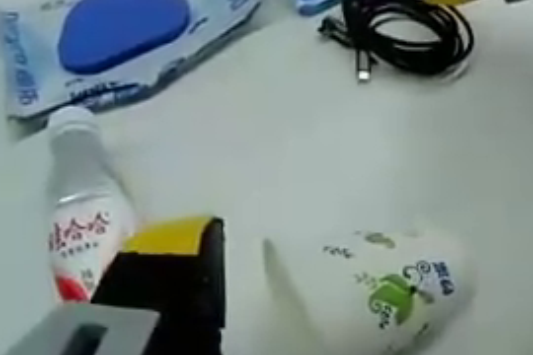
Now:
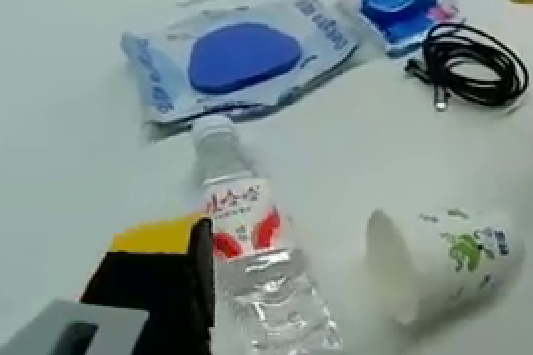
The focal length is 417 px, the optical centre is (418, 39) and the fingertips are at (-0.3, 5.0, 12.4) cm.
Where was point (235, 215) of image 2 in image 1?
[80, 253]
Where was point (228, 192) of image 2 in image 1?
[71, 220]
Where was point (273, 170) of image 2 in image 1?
[146, 173]
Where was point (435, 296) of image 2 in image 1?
out of view
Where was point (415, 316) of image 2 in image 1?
out of view
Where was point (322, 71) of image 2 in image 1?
[215, 37]
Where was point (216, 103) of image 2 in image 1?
[86, 86]
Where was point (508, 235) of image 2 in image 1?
[452, 268]
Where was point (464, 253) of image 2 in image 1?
[391, 302]
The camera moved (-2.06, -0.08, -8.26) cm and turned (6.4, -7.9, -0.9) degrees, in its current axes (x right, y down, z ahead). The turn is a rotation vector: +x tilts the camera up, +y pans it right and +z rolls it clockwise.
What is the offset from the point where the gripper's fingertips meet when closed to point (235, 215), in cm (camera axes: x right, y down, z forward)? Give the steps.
In image 1: (80, 253)
Lens distortion: too large to triangulate
Depth by eye ≈ 19.7 cm
Right of the camera ≈ -9.9 cm
Down from the camera ≈ 9.6 cm
Offset = (right, down, depth) - fingertips = (-9.9, 9.6, 19.7) - (-0.3, 5.0, 12.4) = (-9.6, 4.6, 7.3) cm
Between the fingers? no
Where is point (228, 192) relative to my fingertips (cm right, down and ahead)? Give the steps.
In image 1: (71, 220)
Lens distortion: too large to triangulate
Depth by eye ≈ 20.7 cm
Right of the camera ≈ -10.7 cm
Down from the camera ≈ 8.6 cm
Offset = (right, down, depth) - fingertips = (-10.7, 8.6, 20.7) - (-0.3, 5.0, 12.4) = (-10.4, 3.6, 8.3) cm
Between the fingers? no
